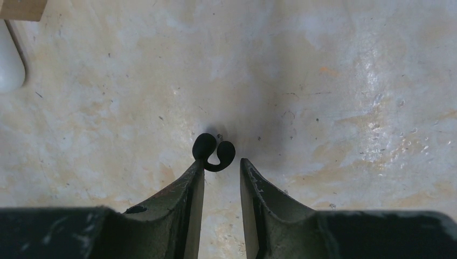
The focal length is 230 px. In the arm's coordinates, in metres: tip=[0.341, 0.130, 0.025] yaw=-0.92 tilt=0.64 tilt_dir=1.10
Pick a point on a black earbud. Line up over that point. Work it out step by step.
Black earbud: at (205, 144)
Where the gripper would land: (224, 161)
Offset right in the picture ~ -0.012 m
Offset up in the picture ~ 0.011 m
Picture right, in the arm's axes = (cos(yaw), sin(yaw)) = (cos(-0.92), sin(-0.92)) = (0.606, -0.796)
Picture up, in the arm's axes = (-sin(yaw), cos(yaw)) = (0.796, 0.606)
Move = offset right * picture right + offset up * picture up = -0.012 * (0.606, -0.796) + 0.011 * (0.796, 0.606) = (0.001, 0.016) m
Target = tip + move = (0.341, 0.130) + (0.001, 0.016) = (0.342, 0.146) m
Distance to move = sqrt(0.001**2 + 0.016**2) = 0.016 m
Lined up before moving (within 0.02 m)? 0.016 < 0.02, so yes
